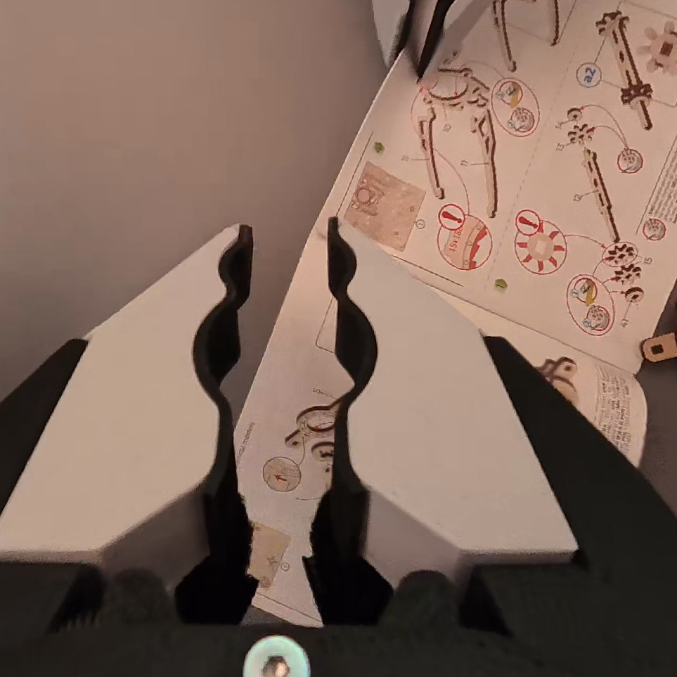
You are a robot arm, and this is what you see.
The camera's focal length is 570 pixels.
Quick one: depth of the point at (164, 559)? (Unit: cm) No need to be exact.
7 centimeters.
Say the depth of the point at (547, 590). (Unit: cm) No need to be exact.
7 centimeters.
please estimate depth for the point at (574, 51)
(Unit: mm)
229 millimeters.
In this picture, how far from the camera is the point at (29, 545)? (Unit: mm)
65 millimeters.
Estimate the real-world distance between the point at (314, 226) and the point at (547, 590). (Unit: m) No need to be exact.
0.18 meters.
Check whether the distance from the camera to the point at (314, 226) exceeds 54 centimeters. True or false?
False.
